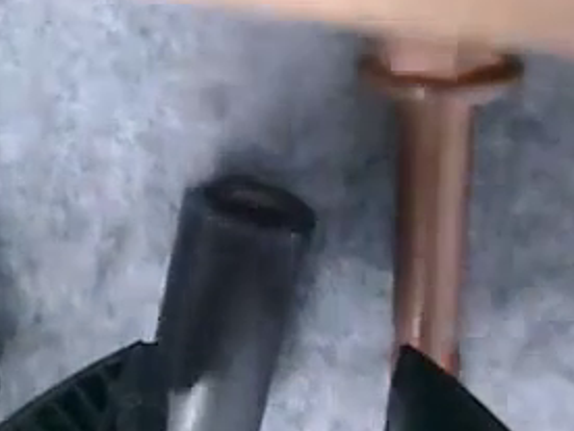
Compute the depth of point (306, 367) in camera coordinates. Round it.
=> around 14 cm
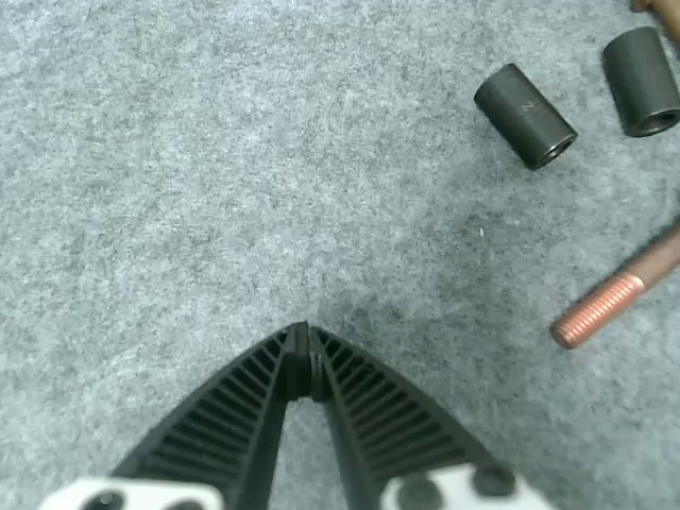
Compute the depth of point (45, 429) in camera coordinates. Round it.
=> around 15 cm
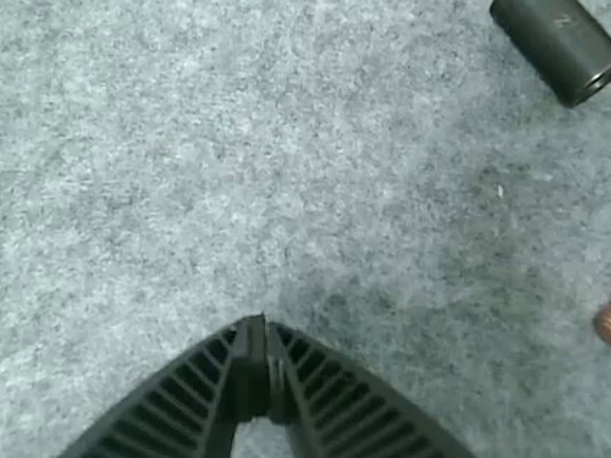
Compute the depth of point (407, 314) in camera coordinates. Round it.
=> around 16 cm
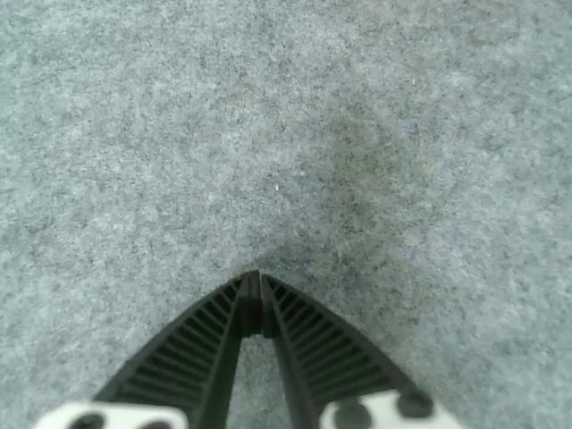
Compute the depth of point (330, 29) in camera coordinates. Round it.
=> around 19 cm
